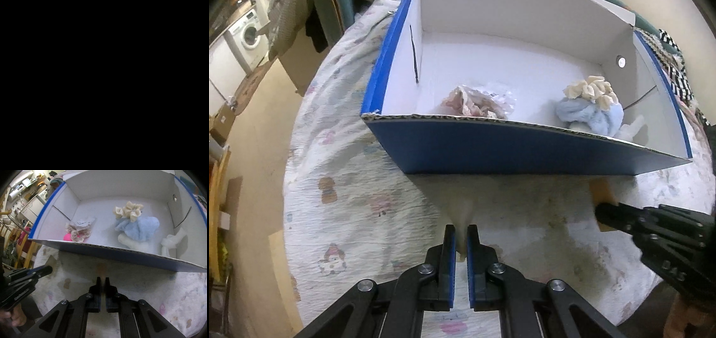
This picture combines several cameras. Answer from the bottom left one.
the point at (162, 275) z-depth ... 5.1 in.
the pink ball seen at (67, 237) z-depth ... 7.0 in.
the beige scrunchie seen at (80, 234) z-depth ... 7.2 in.
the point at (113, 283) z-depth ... 6.0 in.
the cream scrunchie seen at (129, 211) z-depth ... 4.2 in.
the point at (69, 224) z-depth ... 7.1 in.
